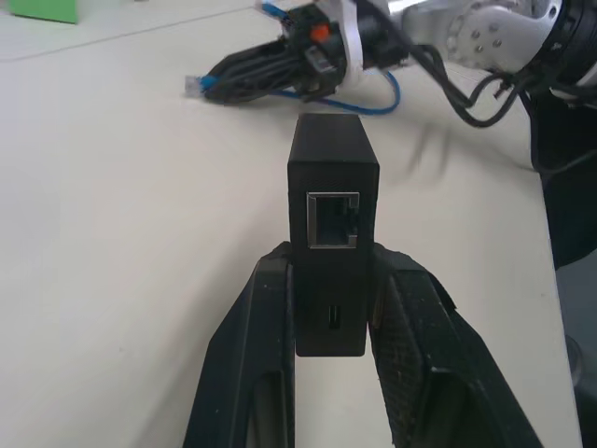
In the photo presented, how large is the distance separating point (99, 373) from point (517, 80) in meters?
0.339

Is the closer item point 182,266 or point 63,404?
point 63,404

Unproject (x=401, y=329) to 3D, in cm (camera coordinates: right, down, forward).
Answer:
(1.9, 1.9, 6.7)

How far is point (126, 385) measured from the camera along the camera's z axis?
13.0 centimetres

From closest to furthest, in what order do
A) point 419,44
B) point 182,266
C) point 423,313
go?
point 423,313 < point 182,266 < point 419,44

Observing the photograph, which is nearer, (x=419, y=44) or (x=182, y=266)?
(x=182, y=266)

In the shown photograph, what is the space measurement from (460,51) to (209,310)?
25.9cm

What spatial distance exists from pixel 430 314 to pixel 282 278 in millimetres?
29

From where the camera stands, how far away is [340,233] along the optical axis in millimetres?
84

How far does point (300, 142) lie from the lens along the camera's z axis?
9.1cm

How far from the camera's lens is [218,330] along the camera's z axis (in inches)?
2.63

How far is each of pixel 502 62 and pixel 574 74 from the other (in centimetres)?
5.1

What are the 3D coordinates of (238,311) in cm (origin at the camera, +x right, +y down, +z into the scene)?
(-1.1, 1.6, 7.0)

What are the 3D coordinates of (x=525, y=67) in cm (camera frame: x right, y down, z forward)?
(17.3, -12.1, 27.7)

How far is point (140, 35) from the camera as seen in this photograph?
1.074 feet

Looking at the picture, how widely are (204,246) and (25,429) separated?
9.7 centimetres

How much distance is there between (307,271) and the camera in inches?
3.39

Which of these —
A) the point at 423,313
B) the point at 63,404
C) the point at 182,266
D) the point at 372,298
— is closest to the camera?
the point at 423,313

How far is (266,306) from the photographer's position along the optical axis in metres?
0.068

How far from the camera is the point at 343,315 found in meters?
0.090

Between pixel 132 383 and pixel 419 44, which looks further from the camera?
pixel 419 44

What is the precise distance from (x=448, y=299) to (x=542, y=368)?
0.174m

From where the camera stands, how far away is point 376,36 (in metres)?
0.257
